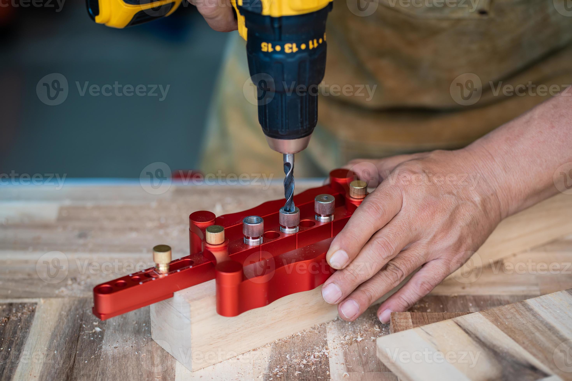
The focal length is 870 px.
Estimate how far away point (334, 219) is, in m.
0.656
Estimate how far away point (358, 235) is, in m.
0.628
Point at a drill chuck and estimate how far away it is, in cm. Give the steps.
Position in the image: (286, 72)
Edges: (284, 16), (290, 152)
Apparent span = √((290 − 284)² + (152 − 16)²) = 136 px
Real span ≈ 8.9 cm
Distance = focal length × real span ÷ apparent span = 870 × 8.9 ÷ 136 = 56.9 cm
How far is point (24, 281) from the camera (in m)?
0.696
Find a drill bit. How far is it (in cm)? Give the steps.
Position in the image: (289, 183)
Edges: (289, 153), (289, 212)
Apparent span = 212 − 153 = 59 px
Real span ≈ 4.2 cm
Distance = focal length × real span ÷ apparent span = 870 × 4.2 ÷ 59 = 61.9 cm
